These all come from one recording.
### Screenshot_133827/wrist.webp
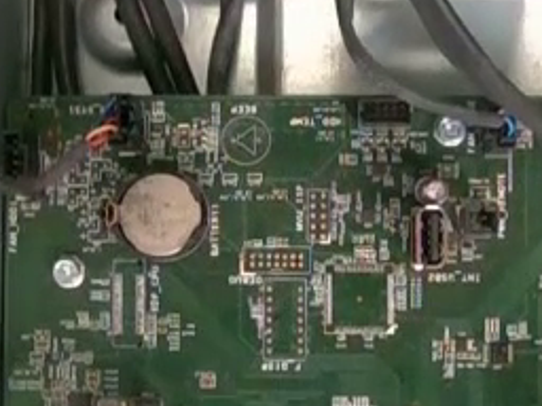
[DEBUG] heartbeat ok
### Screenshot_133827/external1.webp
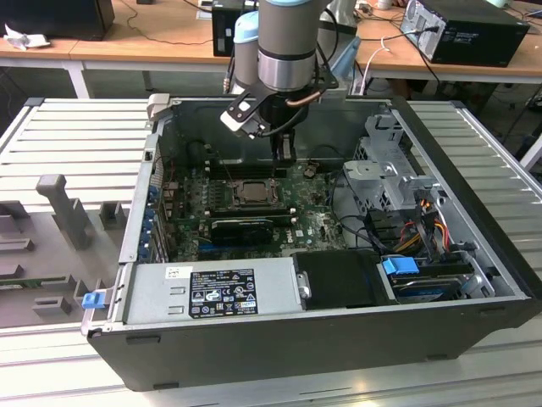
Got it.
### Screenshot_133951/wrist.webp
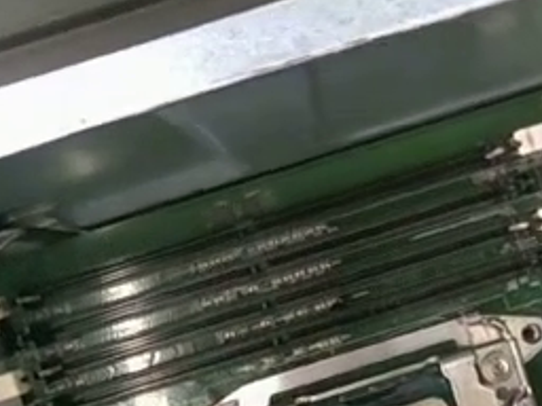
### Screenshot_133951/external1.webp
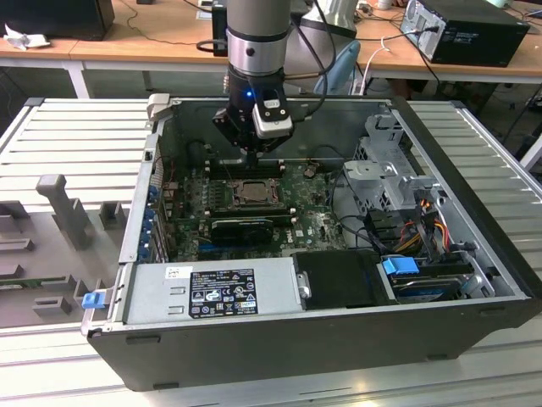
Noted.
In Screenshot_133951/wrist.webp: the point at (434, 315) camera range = 8.8 inches
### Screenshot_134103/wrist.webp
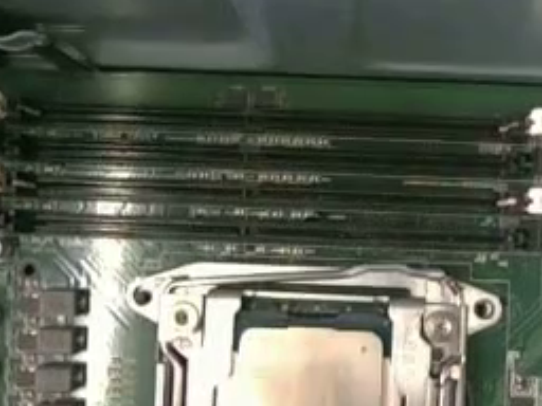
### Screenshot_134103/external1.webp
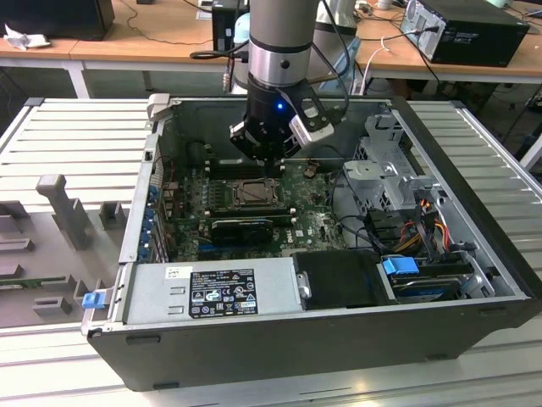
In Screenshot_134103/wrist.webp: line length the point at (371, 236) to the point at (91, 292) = 3.1 inches
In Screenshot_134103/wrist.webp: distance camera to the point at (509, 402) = 8.8 inches
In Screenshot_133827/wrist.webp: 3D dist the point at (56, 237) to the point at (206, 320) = 1.7 inches
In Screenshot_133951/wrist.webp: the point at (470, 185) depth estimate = 8.8 inches
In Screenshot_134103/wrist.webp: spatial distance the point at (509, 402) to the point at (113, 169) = 5.0 inches
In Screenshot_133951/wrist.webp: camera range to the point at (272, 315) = 9.0 inches
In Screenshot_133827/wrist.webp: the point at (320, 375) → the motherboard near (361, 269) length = 1.1 inches
